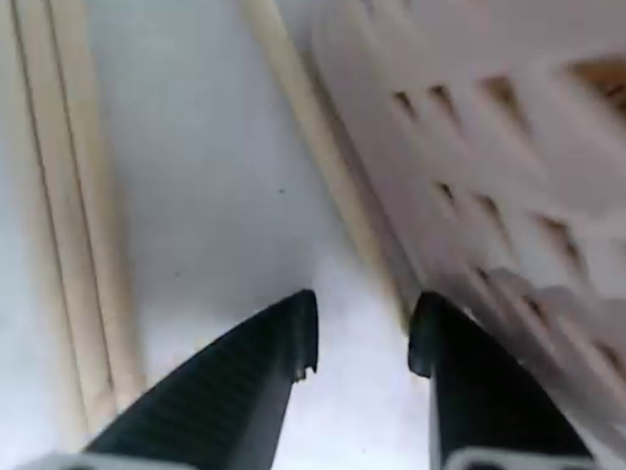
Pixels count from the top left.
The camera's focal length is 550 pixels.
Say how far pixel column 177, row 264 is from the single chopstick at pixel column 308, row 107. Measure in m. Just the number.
0.049
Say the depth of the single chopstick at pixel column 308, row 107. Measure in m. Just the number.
0.131
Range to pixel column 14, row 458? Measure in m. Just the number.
0.136
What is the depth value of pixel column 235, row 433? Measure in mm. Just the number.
90
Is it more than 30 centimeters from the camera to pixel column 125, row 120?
No
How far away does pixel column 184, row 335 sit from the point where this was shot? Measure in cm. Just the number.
13.8
